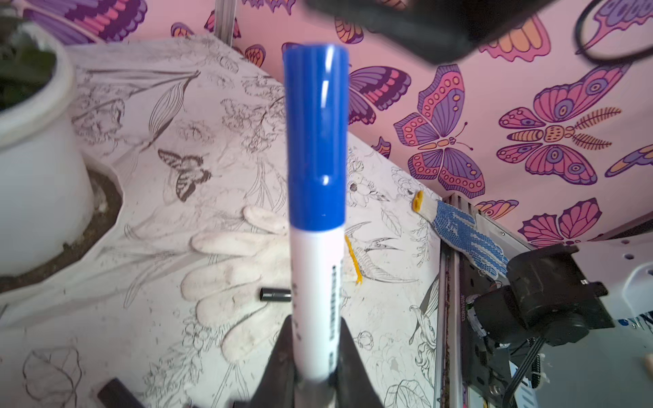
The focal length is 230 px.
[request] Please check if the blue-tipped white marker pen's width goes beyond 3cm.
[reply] nope
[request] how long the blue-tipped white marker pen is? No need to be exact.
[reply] Estimated 8cm.
